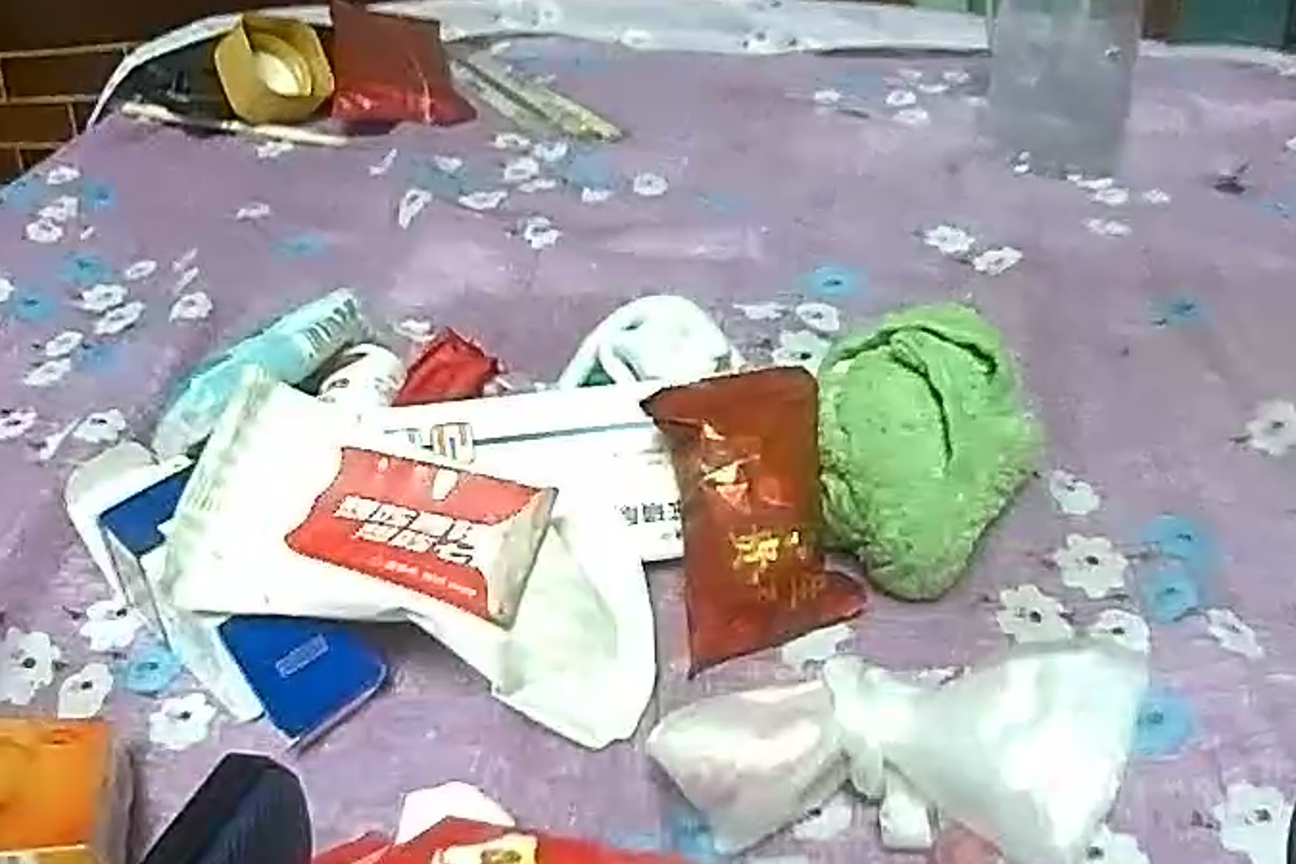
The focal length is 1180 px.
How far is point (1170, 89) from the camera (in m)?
0.73
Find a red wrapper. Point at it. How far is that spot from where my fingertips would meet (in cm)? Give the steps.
Where the fingertips would meet: at (811, 750), depth ≈ 12.9 cm
Red wrapper: at (742, 436), depth ≈ 30.1 cm
Ahead = object depth - fingertip depth = 30.1 - 12.9 = 17.2 cm
Right of the fingertips ≈ -1.6 cm
Down from the fingertips ≈ -3.4 cm
Straight-line distance = √(ahead² + right² + down²) = √(17.2² + (-1.6)² + (-3.4)²) = 17.6 cm
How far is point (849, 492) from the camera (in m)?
0.32
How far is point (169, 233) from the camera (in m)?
0.53
